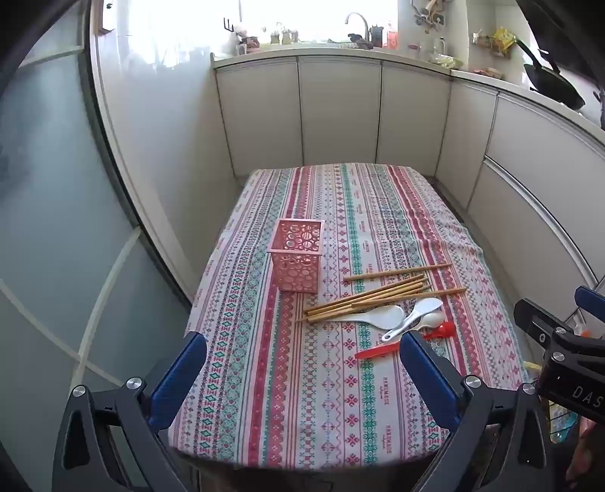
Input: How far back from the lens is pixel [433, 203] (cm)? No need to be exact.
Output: 58
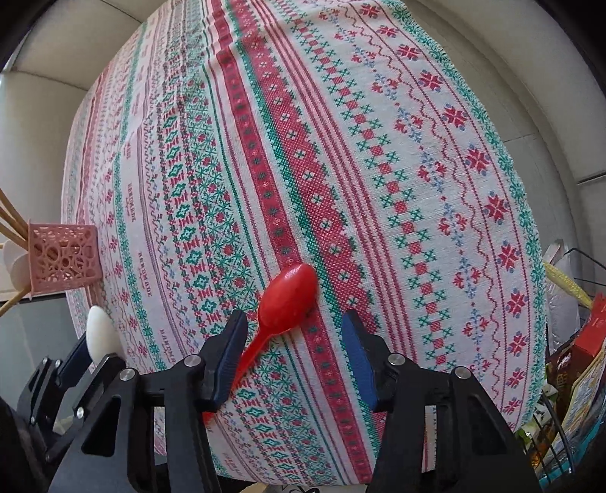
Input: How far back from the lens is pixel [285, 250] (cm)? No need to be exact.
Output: 13
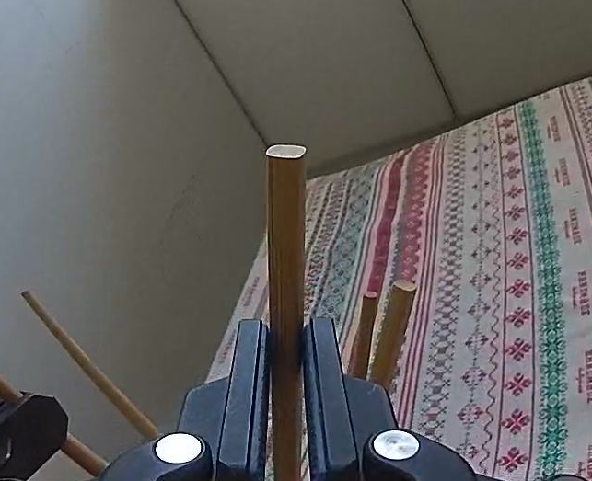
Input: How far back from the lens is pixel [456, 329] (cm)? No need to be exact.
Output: 41
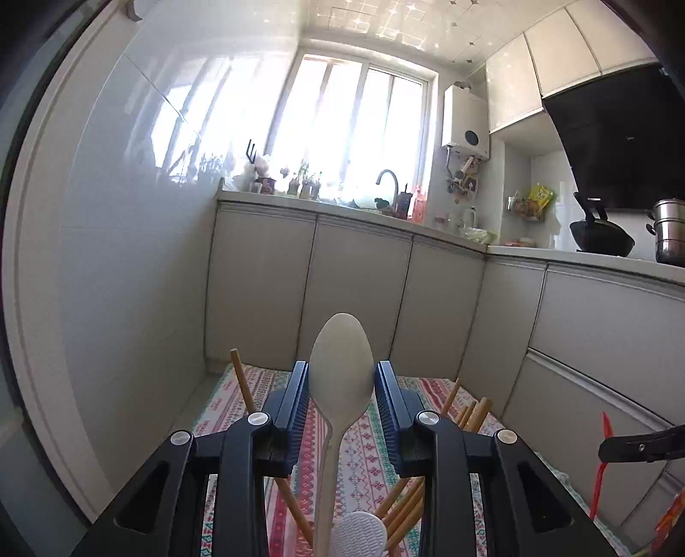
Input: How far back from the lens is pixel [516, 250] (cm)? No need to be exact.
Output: 92
